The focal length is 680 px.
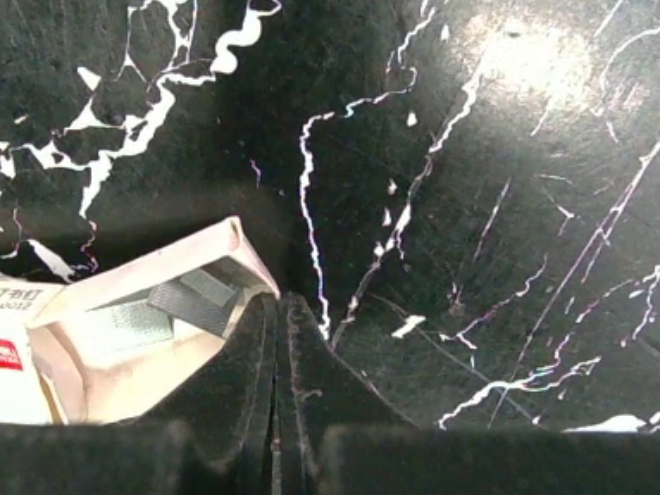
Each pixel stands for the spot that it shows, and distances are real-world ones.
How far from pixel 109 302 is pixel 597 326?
10.8 cm

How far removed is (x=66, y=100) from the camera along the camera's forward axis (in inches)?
5.06

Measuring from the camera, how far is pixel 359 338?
0.161 metres

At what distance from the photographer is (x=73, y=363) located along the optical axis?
15.2cm

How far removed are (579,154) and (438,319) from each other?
0.049m

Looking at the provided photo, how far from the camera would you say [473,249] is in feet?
0.475

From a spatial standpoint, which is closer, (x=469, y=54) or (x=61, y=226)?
(x=469, y=54)

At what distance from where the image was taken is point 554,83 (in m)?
0.123

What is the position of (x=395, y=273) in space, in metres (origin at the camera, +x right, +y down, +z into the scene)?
(0.014, 0.006, 0.149)

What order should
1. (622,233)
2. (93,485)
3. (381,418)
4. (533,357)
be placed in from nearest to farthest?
(93,485)
(381,418)
(622,233)
(533,357)

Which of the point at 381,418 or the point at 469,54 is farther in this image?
the point at 469,54

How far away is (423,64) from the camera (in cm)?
12.2

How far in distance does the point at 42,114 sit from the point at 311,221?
59 millimetres

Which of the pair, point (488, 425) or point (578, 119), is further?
point (488, 425)

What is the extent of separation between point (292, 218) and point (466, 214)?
0.117ft

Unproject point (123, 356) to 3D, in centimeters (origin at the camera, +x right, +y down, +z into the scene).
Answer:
(-4.8, 2.5, 15.6)

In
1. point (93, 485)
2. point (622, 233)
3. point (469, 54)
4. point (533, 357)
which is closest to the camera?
point (93, 485)

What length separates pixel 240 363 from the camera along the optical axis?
0.103m

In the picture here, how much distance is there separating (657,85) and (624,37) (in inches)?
0.45

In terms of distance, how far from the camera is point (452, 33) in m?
0.118

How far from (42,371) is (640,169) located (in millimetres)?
127

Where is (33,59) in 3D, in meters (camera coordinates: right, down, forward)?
(-0.056, -0.036, 0.124)

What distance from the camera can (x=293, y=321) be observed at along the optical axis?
4.99 inches
